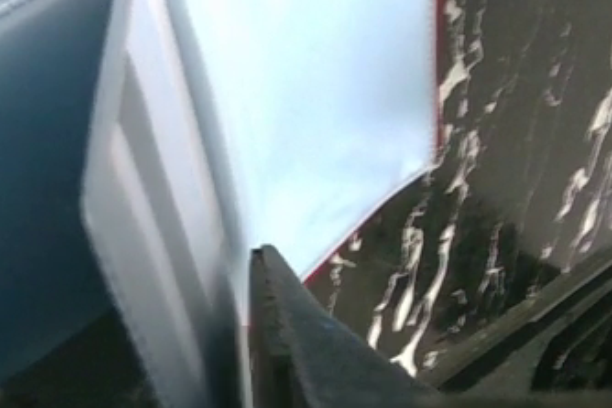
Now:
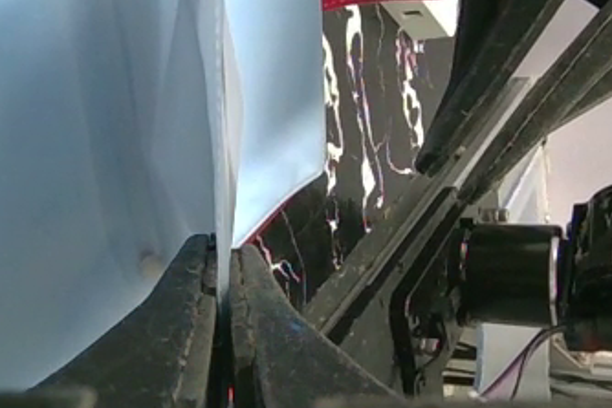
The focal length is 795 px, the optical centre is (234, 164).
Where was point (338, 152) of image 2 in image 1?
[582, 182]
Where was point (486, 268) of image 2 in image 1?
out of view
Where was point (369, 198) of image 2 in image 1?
[581, 239]
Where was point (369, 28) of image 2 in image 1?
out of view
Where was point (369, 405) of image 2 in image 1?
on the gripper
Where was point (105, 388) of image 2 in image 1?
on the gripper
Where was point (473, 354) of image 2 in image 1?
out of view
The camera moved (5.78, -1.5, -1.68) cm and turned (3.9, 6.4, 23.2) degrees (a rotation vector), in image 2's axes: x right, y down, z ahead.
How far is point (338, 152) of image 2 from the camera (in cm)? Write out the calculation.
Match in image 1: (582, 182)
Lens distortion: small
Without the rotation = (582, 182) rotated by (-3.9, -6.4, -23.2) degrees = (473, 117)
Shift in x = 473 - 338 = 135 px
Pixels from centre = 473 - 234 = 239 px
Depth = (focal length × move right - pixels from centre × move ahead) / shift = (795 × 5.78 - 239 × (-1.68)) / 135 = (4595.1 - (-401.52)) / 135 = 4996.62 / 135 = 37.0 cm
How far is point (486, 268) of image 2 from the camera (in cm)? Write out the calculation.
Match in image 1: out of view, so can't triangulate
Estimated depth ≈ 47.0 cm
